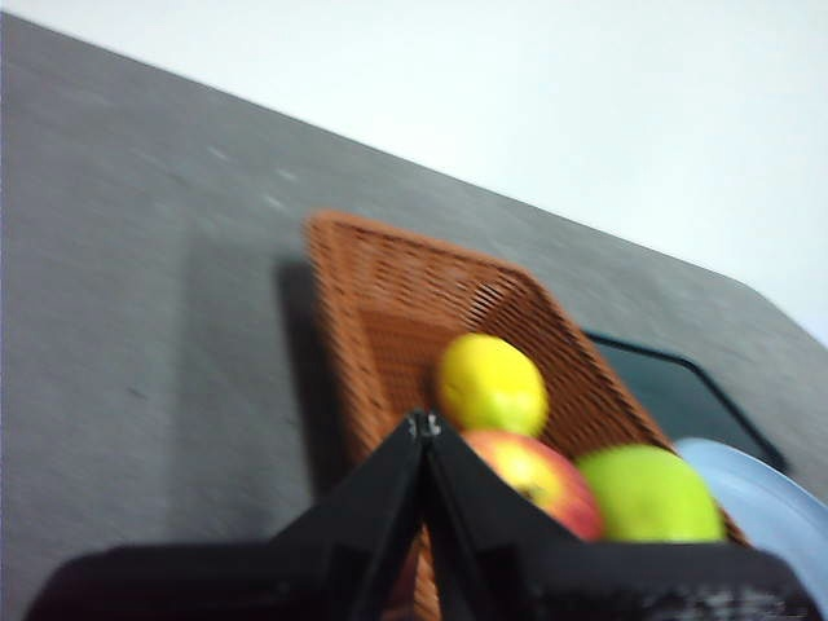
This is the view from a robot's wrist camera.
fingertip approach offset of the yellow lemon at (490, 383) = 0.159 m.
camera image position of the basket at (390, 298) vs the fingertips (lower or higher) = Higher.
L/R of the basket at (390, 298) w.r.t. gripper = Left.
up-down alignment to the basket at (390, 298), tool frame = Down by 0.065 m.
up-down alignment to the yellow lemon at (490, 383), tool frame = Down by 0.071 m.
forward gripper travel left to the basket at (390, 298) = 0.278 m.
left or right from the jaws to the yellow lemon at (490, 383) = Right.
